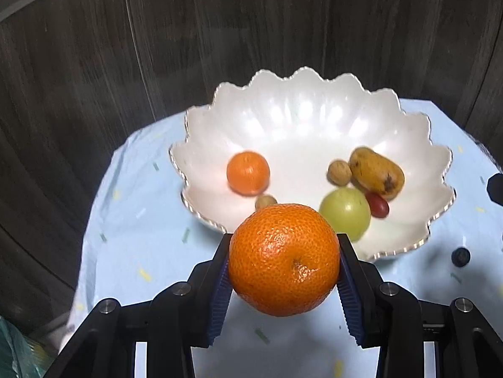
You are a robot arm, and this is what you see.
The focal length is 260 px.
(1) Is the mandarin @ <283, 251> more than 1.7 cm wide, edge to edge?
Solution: Yes
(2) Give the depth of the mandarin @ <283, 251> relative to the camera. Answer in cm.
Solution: The camera is 8.8 cm from the mandarin @ <283, 251>.
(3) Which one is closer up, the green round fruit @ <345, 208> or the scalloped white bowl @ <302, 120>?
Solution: The green round fruit, by the look of it.
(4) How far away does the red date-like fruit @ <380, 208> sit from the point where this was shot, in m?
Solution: Depth: 0.243 m.
